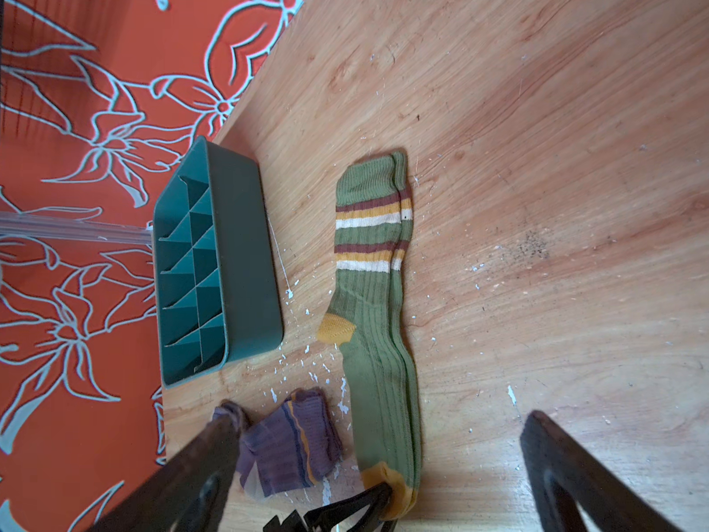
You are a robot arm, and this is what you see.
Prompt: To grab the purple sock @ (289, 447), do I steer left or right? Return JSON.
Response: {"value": "left"}

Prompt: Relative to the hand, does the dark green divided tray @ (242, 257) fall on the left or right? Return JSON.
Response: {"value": "left"}

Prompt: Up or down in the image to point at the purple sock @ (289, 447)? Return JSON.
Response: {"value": "down"}

